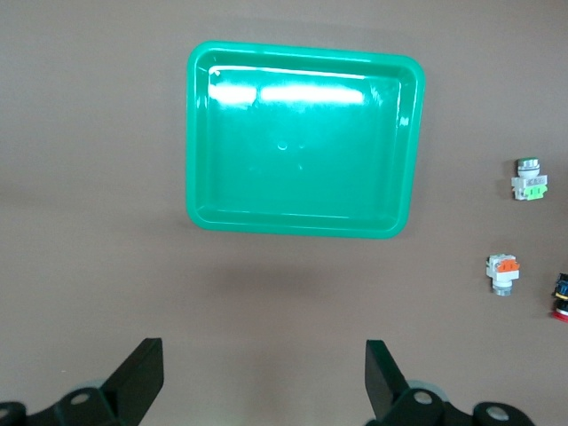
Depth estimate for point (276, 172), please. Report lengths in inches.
Roughly 20.6 inches

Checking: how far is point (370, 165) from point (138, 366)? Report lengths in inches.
Roughly 18.1 inches

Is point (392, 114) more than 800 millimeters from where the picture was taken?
No

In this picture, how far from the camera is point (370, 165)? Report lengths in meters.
Roughly 0.526 meters

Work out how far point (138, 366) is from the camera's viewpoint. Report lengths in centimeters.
Roughly 12.6 centimeters

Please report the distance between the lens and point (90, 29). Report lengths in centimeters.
Roughly 47.4 centimeters

